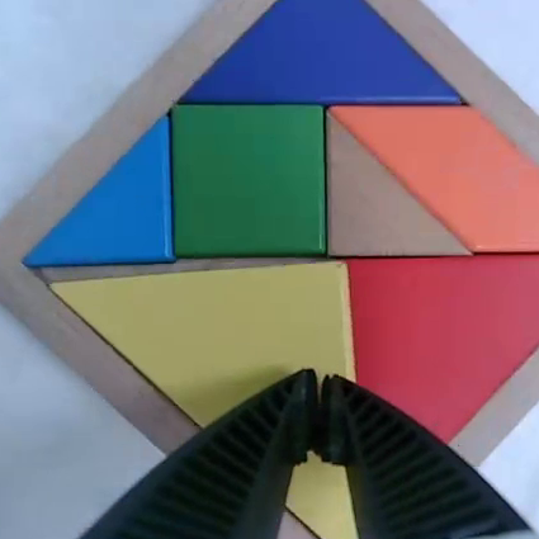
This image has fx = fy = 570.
> Leave the rightmost of the two items and take the other. Which one gets taken, the green square or the light blue triangle at pixel (121, 217)?
a) the green square
b) the light blue triangle
b
> If a loop walks image rows from top to bottom, which of the orange parallelogram or the dark blue triangle at pixel (316, 57) does it hit first?
a) the orange parallelogram
b) the dark blue triangle
b
> Is the light blue triangle at pixel (121, 217)'s pixel column index in the image lower than the wood-coloured triangle at pixel (374, 217)'s?
a) yes
b) no
a
> Is a left pan the correct fix for the orange parallelogram being off-centre?
a) yes
b) no
b
